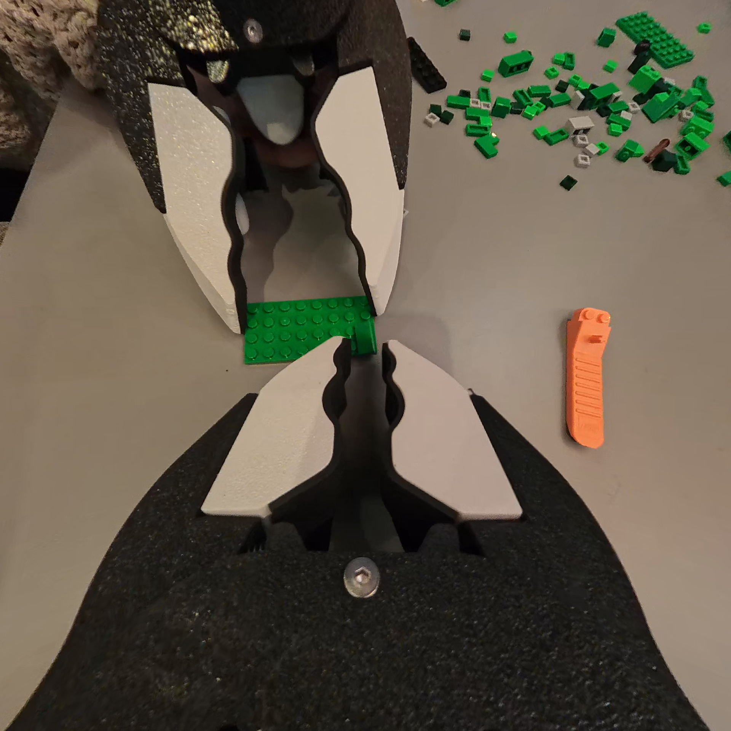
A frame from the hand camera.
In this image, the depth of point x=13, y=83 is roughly 8.9 in.
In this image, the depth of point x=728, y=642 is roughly 5.1 in.
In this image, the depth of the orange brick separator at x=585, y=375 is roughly 6.1 in.
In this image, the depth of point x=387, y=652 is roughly 1.6 in.
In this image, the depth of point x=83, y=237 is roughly 6.5 in.
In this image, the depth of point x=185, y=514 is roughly 2.4 in.
